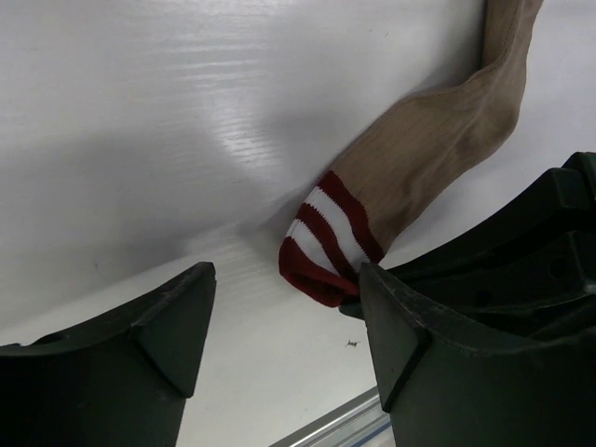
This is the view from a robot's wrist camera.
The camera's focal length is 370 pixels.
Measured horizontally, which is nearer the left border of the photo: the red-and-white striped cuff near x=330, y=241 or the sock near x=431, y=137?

The red-and-white striped cuff.

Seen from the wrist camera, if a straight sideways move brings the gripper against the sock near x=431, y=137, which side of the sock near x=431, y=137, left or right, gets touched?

Left.

